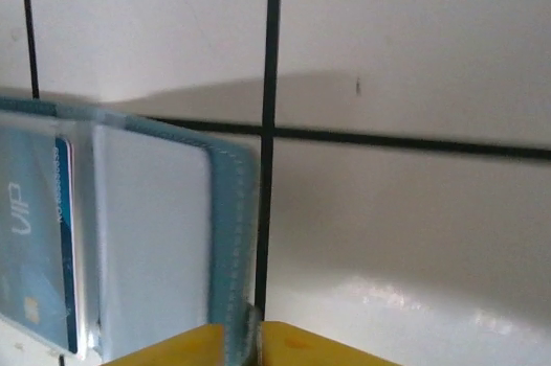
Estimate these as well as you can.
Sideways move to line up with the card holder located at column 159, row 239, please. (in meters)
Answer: Left by 0.027 m
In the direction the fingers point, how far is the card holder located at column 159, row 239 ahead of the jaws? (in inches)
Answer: ~2.0 in
